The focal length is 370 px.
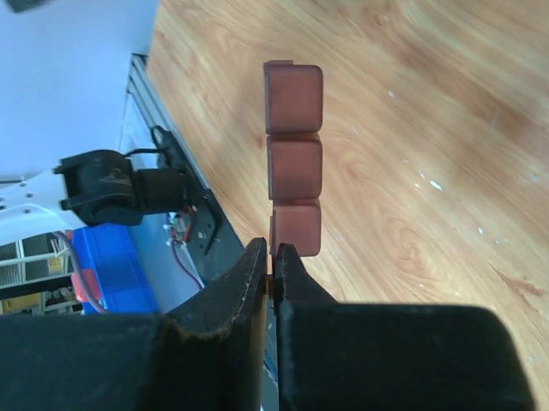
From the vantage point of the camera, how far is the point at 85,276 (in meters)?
0.676

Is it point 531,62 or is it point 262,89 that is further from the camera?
point 262,89

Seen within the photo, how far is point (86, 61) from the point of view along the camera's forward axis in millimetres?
641

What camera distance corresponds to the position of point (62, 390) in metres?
0.031

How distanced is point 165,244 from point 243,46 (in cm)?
35.8

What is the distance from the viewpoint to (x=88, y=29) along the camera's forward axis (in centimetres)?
60.7

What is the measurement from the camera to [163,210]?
19.54 inches

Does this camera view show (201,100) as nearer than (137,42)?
Yes

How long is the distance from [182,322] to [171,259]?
0.553 m

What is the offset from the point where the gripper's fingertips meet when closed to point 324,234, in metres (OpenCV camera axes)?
(0.044, 0.008, 0.167)

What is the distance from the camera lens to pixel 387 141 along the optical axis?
255 mm

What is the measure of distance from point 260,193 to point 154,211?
175 millimetres

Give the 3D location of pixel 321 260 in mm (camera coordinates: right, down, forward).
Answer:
(41, 48, 322)

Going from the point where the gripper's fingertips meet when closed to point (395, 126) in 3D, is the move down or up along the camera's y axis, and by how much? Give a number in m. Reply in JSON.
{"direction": "up", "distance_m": 0.072}

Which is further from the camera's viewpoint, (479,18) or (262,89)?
(262,89)

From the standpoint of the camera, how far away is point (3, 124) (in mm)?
651

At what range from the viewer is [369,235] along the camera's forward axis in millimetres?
277

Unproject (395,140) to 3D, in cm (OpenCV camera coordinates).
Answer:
(8.4, -4.5, 25.1)

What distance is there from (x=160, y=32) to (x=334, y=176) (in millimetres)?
421

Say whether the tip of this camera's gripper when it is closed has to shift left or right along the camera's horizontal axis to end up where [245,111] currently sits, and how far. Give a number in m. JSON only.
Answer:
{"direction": "left", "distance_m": 0.030}

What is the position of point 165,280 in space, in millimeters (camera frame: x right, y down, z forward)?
(-184, 128, 634)

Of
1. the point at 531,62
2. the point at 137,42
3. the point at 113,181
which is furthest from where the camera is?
the point at 137,42

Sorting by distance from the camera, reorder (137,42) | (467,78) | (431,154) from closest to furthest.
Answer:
1. (467,78)
2. (431,154)
3. (137,42)

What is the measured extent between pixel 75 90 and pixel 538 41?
2.305 feet

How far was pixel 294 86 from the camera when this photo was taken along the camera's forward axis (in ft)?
0.469

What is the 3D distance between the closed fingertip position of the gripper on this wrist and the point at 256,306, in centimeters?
6.3

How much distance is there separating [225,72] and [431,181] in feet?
0.929
